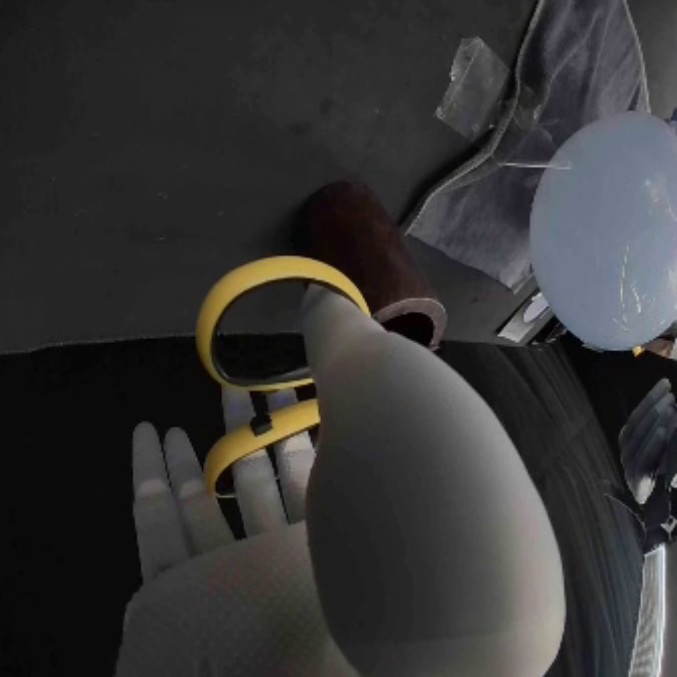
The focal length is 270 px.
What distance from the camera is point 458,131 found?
199mm

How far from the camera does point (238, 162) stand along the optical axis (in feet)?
0.56

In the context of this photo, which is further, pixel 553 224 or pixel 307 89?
pixel 553 224

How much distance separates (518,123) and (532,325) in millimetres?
500

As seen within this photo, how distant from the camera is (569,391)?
1.75 metres

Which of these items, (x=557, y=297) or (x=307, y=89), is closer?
(x=307, y=89)

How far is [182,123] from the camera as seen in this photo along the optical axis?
0.14 meters

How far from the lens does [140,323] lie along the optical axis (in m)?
0.22

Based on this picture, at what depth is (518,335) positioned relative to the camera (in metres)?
0.56

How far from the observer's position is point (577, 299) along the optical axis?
0.19m

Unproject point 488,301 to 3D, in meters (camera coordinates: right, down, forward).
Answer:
(0.250, -0.057, 0.415)

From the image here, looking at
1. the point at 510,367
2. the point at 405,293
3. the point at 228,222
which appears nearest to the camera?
the point at 405,293

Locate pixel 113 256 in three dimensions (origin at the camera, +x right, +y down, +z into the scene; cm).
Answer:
(-17.4, -5.8, 16.9)

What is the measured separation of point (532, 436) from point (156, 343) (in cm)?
151.6

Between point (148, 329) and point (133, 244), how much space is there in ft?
0.26

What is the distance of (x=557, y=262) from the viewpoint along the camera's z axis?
0.20 meters

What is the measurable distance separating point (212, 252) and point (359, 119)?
13.9 centimetres

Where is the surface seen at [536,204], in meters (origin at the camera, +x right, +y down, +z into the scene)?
(0.199, -0.118, 0.225)

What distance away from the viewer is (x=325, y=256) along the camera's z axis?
18.0cm

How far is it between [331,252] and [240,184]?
0.260ft

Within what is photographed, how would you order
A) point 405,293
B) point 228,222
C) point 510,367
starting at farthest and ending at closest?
1. point 510,367
2. point 228,222
3. point 405,293

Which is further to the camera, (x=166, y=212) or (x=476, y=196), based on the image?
(x=476, y=196)
